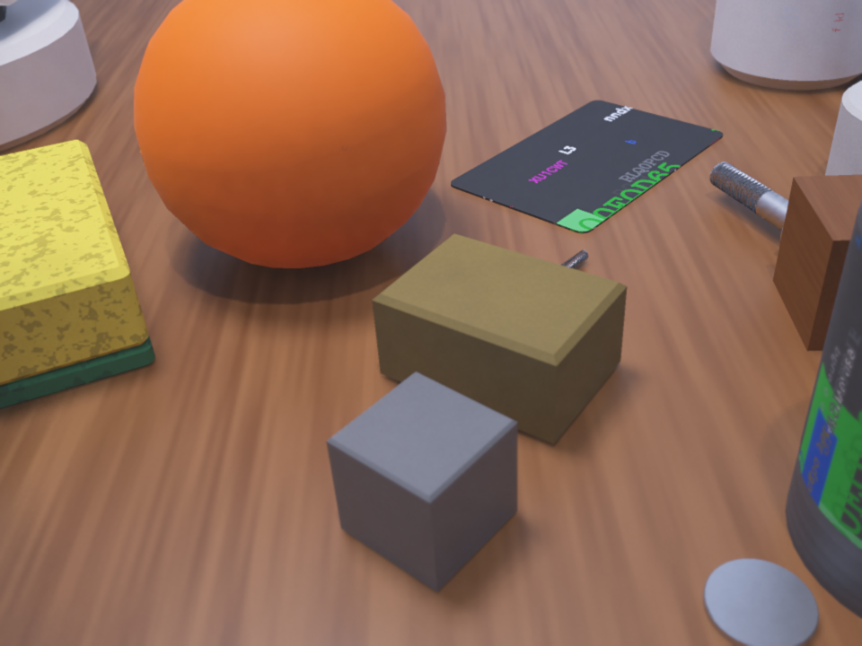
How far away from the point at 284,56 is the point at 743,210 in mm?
145

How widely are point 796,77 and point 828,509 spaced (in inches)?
8.96

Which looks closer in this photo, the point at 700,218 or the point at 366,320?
the point at 366,320

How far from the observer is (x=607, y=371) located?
0.208 metres

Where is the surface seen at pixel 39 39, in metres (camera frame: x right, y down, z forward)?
(-0.146, -0.106, 0.337)

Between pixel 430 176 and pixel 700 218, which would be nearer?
pixel 430 176

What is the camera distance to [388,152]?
22.0cm

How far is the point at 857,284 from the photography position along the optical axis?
13.6 centimetres

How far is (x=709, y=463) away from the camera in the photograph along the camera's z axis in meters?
0.187

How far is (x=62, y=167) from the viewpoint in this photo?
0.838 ft

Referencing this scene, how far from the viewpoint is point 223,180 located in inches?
8.45

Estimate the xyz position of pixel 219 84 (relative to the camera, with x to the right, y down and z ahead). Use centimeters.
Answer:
(-4.9, -5.5, 20.8)

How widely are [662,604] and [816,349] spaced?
86 mm

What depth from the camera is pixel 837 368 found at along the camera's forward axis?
145 mm

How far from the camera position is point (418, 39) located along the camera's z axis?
233 millimetres

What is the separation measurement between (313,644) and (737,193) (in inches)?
7.05

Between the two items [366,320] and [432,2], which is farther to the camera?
[432,2]

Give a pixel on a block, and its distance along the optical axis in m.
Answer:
[503, 331], 0.188 m
